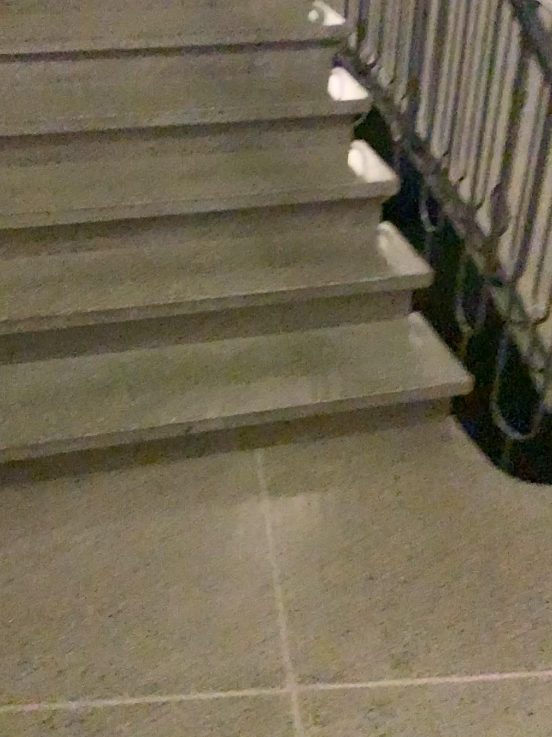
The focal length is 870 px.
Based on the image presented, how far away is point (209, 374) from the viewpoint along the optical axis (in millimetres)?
2275

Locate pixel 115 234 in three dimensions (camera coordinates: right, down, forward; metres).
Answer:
(-0.46, -0.39, 2.48)

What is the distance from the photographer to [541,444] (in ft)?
7.16

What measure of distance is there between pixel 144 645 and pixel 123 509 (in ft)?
1.31

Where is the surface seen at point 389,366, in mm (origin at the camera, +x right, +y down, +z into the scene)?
(303, -7, 2347)

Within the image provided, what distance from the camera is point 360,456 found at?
225cm

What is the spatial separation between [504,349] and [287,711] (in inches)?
40.9

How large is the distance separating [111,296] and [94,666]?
1005mm

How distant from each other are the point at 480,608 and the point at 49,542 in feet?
3.08

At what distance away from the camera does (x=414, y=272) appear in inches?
97.1

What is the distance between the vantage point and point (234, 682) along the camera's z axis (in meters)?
1.67

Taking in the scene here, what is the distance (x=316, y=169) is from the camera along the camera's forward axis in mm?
2612

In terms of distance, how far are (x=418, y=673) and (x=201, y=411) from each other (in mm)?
789

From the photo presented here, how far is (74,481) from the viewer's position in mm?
2129

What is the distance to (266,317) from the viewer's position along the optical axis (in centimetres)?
245

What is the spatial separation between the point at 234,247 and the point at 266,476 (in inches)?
27.0

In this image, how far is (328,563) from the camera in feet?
6.36

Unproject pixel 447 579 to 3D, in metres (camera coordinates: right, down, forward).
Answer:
(0.37, 0.45, 1.91)
